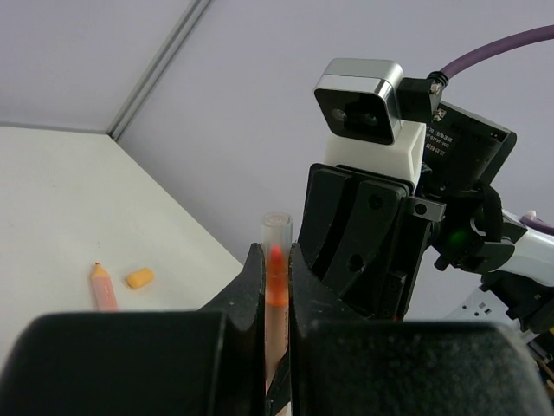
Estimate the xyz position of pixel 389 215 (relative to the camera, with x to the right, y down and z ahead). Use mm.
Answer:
(54, 3, 170)

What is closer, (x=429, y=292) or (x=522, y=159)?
(x=522, y=159)

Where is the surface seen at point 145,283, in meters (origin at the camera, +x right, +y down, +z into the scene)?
(-0.211, 0.115, 0.523)

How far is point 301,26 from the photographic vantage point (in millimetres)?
748

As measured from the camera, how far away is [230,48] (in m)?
0.79

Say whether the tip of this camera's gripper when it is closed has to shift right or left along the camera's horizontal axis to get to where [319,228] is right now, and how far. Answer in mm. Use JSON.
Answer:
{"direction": "right", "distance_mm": 23}

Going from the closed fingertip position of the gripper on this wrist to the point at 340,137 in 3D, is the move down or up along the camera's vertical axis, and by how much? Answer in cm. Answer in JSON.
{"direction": "up", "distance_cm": 6.2}

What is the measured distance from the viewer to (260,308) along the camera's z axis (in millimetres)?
84

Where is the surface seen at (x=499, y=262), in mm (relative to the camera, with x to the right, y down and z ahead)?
(184, 44, 283)

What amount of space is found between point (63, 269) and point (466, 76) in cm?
78.1

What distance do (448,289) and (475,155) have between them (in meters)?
0.63

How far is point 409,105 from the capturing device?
17.1 cm

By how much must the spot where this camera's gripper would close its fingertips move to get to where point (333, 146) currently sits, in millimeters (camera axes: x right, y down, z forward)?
(34, -58, 60)

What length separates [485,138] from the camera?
21.9 centimetres

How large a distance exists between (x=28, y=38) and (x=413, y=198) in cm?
66.2

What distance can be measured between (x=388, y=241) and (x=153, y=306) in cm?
42.8

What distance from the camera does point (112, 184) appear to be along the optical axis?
2.231 feet

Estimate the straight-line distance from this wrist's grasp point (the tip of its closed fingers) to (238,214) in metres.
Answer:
0.71

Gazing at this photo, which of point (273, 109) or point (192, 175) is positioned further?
point (192, 175)

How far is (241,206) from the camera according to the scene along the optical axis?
2.776 feet

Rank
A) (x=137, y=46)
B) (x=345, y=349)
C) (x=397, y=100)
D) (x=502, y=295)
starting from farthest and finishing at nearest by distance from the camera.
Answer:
(x=137, y=46), (x=502, y=295), (x=397, y=100), (x=345, y=349)

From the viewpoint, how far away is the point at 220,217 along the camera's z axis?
0.86 metres

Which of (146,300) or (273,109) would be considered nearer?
(146,300)

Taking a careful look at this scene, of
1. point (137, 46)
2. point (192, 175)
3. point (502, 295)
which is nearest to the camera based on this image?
point (502, 295)

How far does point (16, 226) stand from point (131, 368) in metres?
0.53

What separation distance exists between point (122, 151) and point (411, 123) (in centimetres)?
78.6

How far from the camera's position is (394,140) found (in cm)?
18.4
